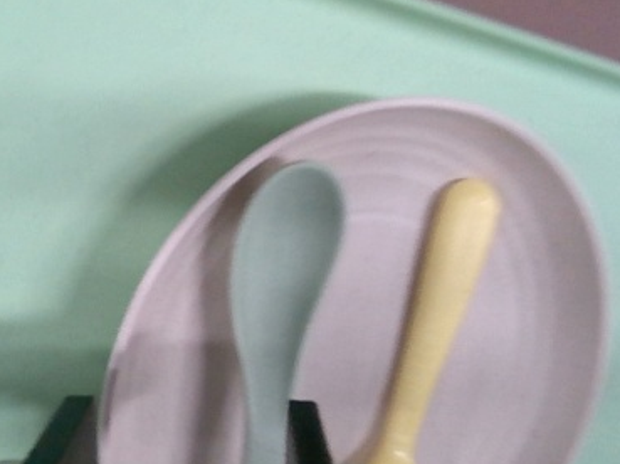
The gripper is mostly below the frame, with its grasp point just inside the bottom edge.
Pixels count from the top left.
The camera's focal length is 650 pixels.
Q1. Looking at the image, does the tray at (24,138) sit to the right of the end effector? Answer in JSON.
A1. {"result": false}

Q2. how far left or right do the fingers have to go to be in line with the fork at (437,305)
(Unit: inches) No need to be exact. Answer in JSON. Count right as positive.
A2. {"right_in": 3}

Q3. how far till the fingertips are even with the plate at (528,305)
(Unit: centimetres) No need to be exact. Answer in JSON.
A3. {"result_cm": 8}

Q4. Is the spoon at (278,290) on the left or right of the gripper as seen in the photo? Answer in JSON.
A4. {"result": "right"}

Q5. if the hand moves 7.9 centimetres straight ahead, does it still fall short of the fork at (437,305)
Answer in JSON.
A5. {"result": false}

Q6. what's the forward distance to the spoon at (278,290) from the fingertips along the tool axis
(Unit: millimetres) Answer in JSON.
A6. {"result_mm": 22}

